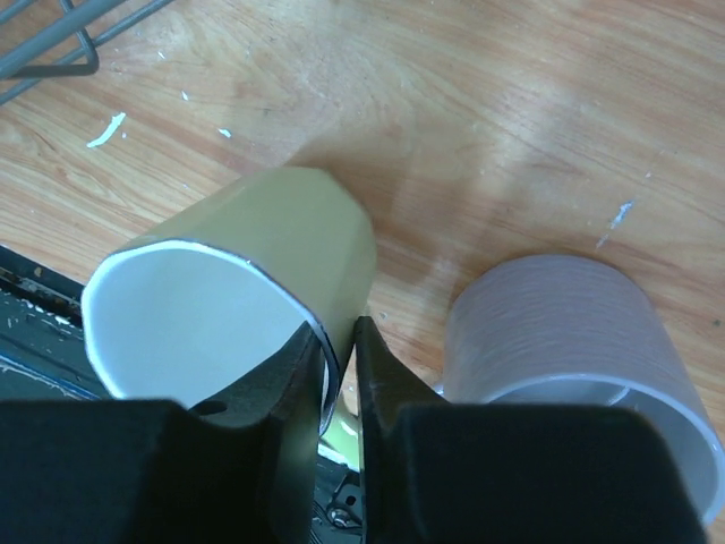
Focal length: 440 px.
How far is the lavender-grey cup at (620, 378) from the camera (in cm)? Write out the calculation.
Physical size ≈ 10.8 cm
Endpoints: (458, 298), (710, 423)
Size in the image = √((710 − 458)² + (423 − 298)²) = 281 px
Depth = focal length × physical size / size in the image = 440 × 10.8 / 281 = 16.9 cm
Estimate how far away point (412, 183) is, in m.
0.211
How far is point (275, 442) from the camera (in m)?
0.062
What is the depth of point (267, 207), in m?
0.147
